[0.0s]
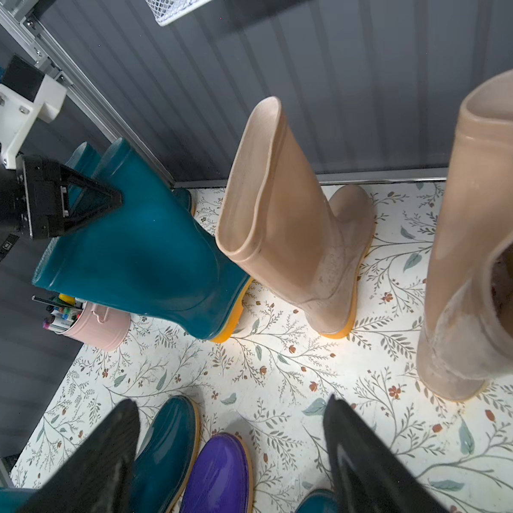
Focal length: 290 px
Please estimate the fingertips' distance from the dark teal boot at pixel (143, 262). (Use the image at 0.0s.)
289 mm
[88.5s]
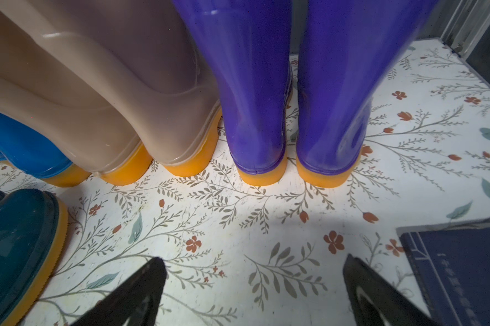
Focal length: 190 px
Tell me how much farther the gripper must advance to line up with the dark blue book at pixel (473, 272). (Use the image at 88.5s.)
19 mm
